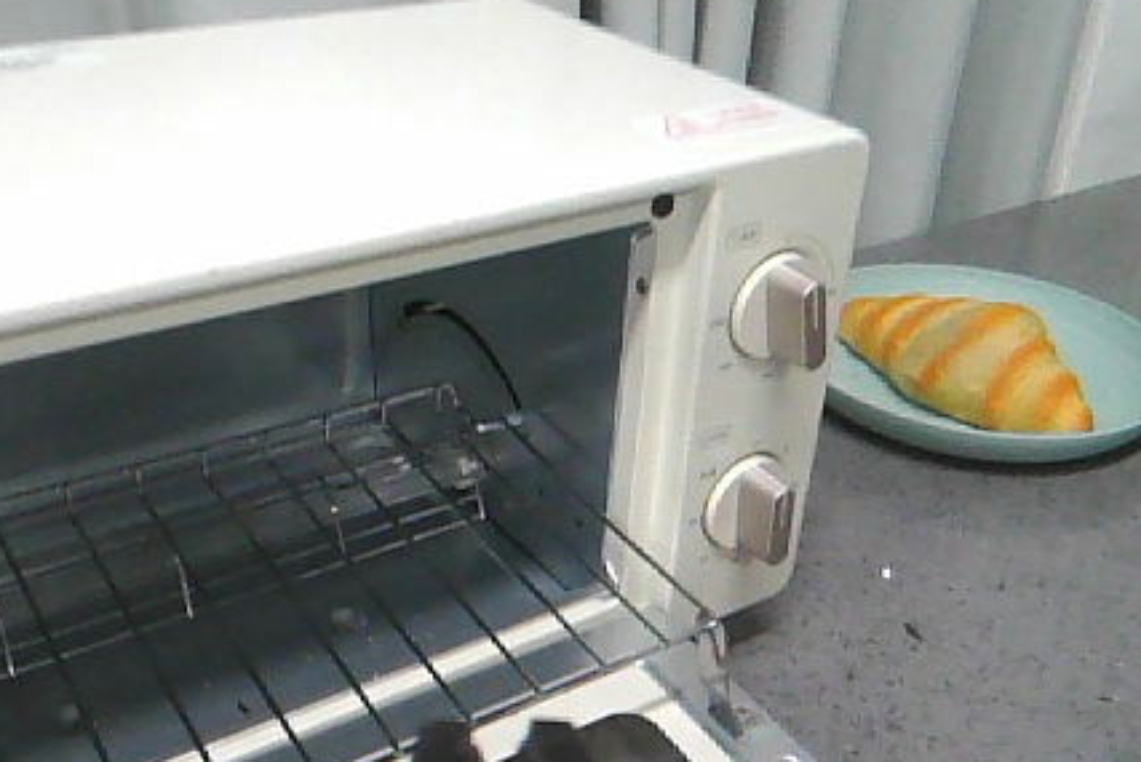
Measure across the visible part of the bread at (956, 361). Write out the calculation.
True size: about 10.6 cm
Edge pixels: (859, 355), (1070, 370)
Size in the image = sqrt((1070 - 859)^2 + (370 - 355)^2) = 212 px
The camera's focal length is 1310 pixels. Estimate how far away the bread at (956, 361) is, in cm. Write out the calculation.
Depth = focal length * true size / size in the image = 1310 * 10.6 / 212 = 65.5 cm
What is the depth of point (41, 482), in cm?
47.8
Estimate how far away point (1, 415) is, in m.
0.46
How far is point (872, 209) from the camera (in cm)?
86.9
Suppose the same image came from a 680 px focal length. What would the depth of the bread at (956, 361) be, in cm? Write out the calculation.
Depth = focal length * true size / size in the image = 680 * 10.6 / 212 = 34.0 cm
